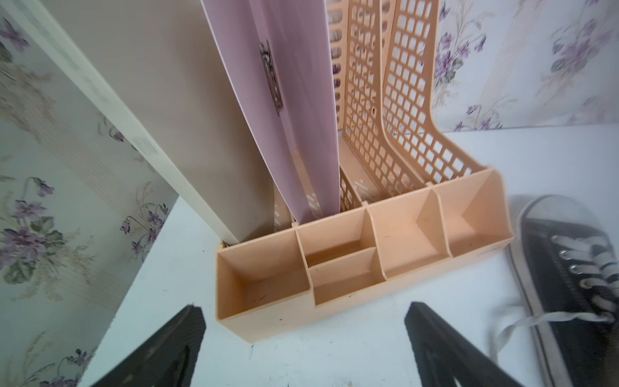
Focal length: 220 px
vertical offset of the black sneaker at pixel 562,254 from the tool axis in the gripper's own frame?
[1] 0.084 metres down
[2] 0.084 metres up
1
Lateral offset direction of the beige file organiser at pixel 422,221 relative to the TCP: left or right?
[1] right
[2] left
1
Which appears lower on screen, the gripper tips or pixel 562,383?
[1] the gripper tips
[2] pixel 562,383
2
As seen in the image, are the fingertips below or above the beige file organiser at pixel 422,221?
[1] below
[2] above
1
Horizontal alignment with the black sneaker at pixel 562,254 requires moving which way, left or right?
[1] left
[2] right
2
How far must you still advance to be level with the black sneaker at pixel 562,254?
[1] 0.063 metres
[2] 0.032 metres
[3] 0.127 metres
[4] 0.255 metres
3
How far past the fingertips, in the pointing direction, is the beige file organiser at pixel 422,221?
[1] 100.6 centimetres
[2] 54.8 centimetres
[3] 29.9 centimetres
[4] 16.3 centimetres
4
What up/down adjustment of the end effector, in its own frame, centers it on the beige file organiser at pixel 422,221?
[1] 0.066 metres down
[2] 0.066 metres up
1
